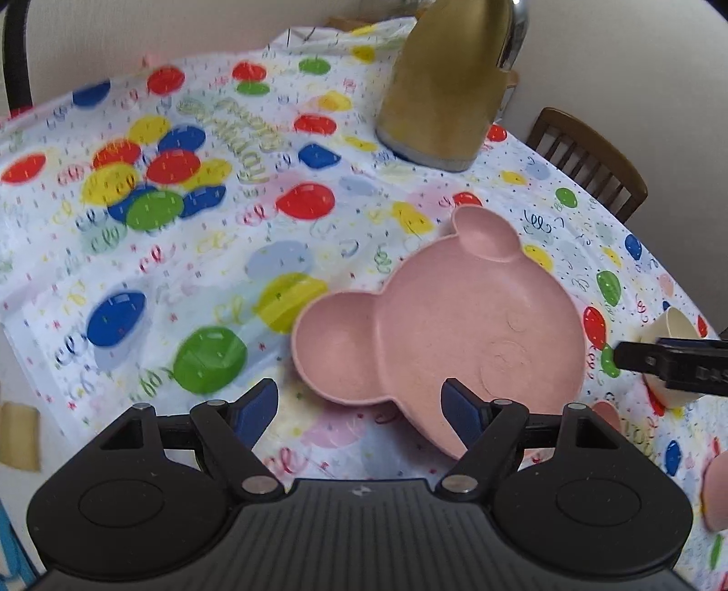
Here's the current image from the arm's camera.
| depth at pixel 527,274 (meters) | 0.267 |
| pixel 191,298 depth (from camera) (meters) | 0.183 |
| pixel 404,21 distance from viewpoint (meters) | 0.391 |
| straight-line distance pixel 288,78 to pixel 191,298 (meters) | 0.332 |
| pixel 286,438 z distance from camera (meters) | 0.172 |
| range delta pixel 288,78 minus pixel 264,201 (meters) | 0.101 |
